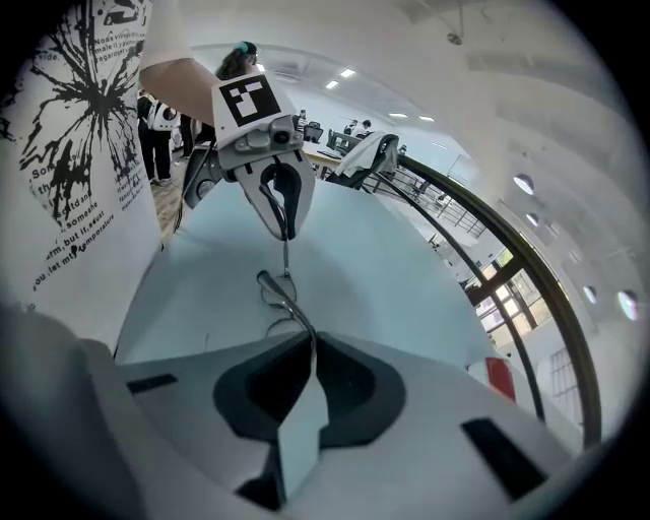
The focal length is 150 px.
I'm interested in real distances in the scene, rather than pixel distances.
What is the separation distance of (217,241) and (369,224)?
437mm

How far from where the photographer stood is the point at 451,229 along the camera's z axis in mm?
3812

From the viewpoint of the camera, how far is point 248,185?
15.9cm

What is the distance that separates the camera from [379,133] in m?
0.823

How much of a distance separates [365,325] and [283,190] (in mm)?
252

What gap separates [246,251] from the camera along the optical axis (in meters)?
0.270

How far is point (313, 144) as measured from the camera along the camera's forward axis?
164.3 centimetres

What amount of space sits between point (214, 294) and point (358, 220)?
1.447 feet

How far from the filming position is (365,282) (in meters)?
0.307

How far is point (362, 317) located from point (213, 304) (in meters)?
0.237

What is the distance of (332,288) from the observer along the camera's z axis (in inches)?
10.76

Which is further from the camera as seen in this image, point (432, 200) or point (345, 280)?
point (432, 200)

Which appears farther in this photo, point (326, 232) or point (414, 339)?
point (326, 232)

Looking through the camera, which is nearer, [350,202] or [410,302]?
[410,302]

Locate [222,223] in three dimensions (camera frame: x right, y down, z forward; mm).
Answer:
(-208, -75, 298)

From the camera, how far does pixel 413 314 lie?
284mm

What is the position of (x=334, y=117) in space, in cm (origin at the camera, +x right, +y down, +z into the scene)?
(52.0, -458.8, 392.4)
